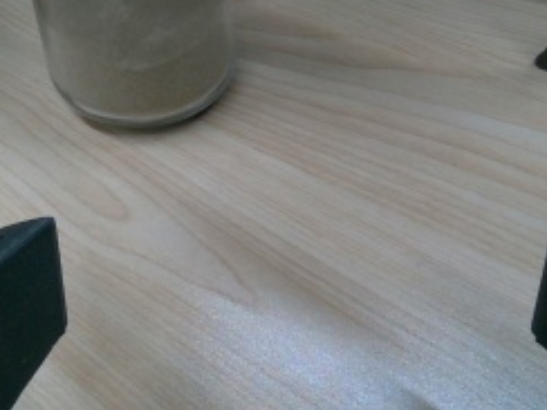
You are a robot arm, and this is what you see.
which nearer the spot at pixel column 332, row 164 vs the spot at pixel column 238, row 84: the spot at pixel column 332, row 164
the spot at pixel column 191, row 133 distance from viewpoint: 17.6 centimetres
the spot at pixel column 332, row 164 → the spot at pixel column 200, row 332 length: 7.4 centimetres
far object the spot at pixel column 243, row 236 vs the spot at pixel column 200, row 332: the spot at pixel column 243, row 236
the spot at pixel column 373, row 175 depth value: 16.5 centimetres
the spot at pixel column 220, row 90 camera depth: 18.4 centimetres
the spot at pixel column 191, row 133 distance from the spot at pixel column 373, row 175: 6.6 centimetres
